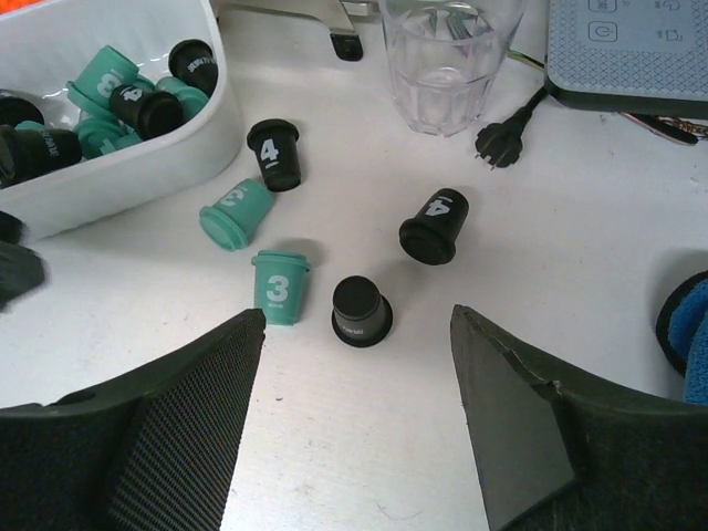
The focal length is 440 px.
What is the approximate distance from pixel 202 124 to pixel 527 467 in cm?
24.9

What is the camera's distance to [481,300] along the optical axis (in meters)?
0.265

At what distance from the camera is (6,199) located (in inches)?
9.89

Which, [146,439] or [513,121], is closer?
[146,439]

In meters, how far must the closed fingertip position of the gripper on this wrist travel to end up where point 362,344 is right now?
0.109

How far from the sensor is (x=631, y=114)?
0.299 metres

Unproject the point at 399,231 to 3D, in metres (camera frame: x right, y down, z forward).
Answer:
(0.026, -0.023, 0.267)

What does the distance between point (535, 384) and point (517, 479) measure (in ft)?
0.076

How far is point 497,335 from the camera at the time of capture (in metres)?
0.113

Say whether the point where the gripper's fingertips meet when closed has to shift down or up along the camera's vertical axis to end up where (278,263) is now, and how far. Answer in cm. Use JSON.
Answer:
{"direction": "up", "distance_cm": 2.1}

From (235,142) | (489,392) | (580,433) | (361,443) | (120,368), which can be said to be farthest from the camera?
(235,142)

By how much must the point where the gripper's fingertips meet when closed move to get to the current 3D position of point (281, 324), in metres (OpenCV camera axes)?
(-0.039, 0.015, 0.105)

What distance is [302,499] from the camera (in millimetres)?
235

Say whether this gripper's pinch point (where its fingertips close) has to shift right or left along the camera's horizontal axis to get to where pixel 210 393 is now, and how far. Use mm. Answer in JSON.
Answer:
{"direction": "left", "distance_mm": 28}

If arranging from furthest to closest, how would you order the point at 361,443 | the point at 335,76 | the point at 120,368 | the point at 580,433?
the point at 335,76, the point at 120,368, the point at 361,443, the point at 580,433

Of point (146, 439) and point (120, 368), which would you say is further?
point (120, 368)

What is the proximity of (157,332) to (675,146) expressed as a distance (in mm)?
366

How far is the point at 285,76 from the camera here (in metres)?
0.348

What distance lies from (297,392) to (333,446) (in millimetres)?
37

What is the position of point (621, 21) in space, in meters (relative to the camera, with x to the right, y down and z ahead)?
(0.167, -0.157, 0.272)

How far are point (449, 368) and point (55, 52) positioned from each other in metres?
0.375

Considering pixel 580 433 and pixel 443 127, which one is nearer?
pixel 580 433

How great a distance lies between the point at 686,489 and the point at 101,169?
29.1cm

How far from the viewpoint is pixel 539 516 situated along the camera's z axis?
8.1 centimetres

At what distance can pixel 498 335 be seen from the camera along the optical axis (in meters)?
0.113

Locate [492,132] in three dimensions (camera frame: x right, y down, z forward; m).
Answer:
(0.088, -0.089, 0.282)

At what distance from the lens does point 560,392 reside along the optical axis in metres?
0.077
